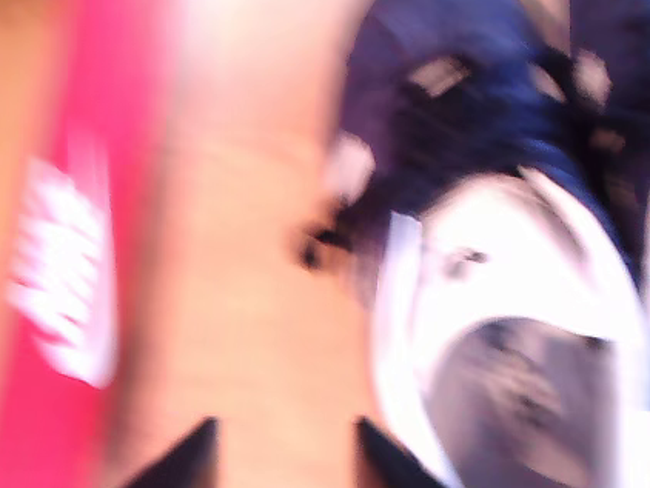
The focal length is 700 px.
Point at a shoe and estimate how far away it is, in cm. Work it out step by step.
Location: (516, 384)
Opposite edges: (373, 318), (617, 245)
Apparent span = √((617 - 373)² + (318 - 245)²) = 255 px
Physical span ≈ 7.9 cm
Distance from the camera = focal length · physical span / apparent span = 700 · 7.9 / 255 = 21.7 cm
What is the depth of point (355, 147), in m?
0.287
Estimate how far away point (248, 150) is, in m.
0.360
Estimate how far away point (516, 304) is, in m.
0.215
